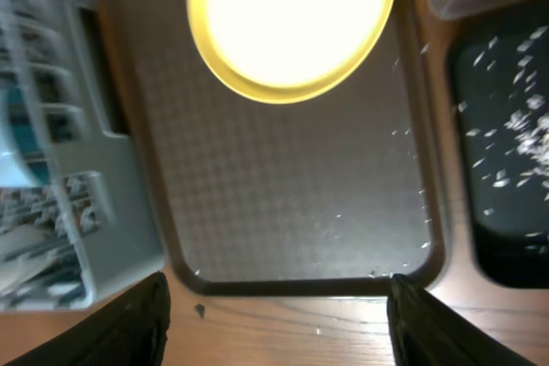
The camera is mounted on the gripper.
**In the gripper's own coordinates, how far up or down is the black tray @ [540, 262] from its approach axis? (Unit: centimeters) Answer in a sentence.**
Shift 9.2 cm down.

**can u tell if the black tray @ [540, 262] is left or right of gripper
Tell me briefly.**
My answer: right.

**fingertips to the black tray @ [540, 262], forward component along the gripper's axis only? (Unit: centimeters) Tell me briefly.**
Approximately 13.5 cm.

